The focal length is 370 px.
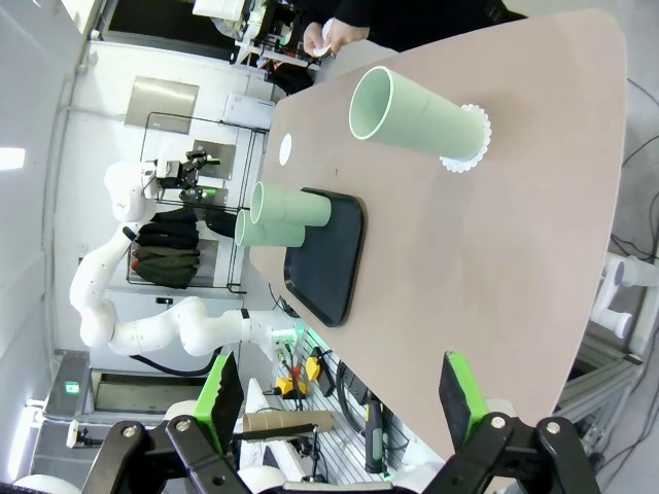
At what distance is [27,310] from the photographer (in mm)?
2976

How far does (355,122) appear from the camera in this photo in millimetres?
429

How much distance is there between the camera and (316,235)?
84.5cm

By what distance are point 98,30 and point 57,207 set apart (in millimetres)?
2226

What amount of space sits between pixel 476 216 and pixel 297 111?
30.44 inches

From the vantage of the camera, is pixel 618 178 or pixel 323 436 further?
pixel 323 436

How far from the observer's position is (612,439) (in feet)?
2.743

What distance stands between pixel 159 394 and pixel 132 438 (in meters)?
6.147

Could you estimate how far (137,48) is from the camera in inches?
139.31

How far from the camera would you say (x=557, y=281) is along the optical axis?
0.339 m

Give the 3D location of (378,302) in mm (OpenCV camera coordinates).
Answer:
(74, 75, 621)

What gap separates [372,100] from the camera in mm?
431

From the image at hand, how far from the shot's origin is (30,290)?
3.057 m

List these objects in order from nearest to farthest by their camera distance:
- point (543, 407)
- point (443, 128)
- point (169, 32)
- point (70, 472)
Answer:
point (543, 407)
point (443, 128)
point (70, 472)
point (169, 32)

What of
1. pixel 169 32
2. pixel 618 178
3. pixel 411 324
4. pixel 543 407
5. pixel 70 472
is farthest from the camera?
pixel 169 32

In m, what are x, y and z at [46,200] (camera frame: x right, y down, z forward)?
(-3.272, -0.651, 3.337)

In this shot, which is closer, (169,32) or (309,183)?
(309,183)

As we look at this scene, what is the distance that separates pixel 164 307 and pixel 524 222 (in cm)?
444.4

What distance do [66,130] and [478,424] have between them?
15.918 ft

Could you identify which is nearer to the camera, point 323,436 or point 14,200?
point 323,436

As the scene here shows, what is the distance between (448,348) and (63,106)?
14.945 ft

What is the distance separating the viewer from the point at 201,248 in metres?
4.447

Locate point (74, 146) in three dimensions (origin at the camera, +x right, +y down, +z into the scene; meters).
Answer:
(-3.048, -1.300, 3.516)
